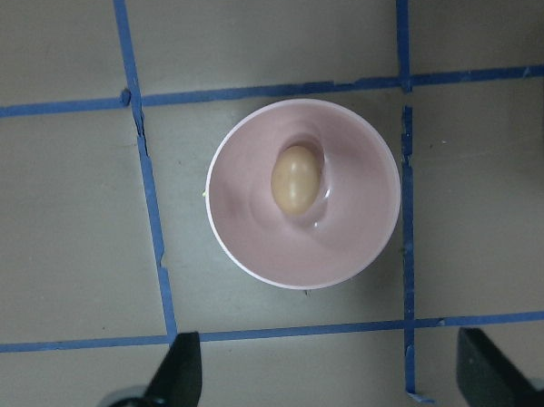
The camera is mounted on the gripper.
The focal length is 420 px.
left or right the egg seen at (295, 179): left
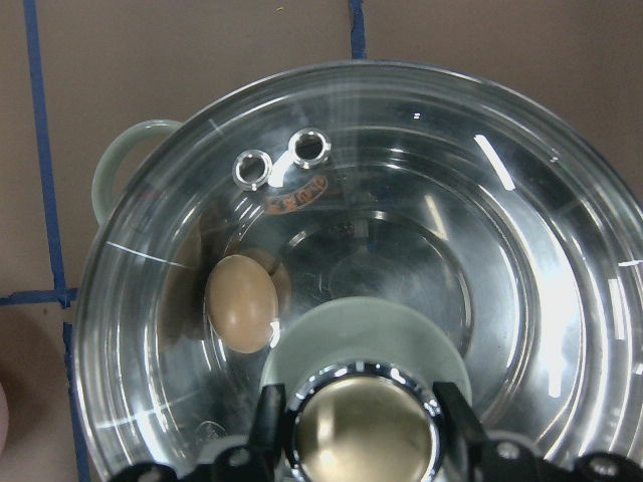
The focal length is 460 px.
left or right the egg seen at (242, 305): left
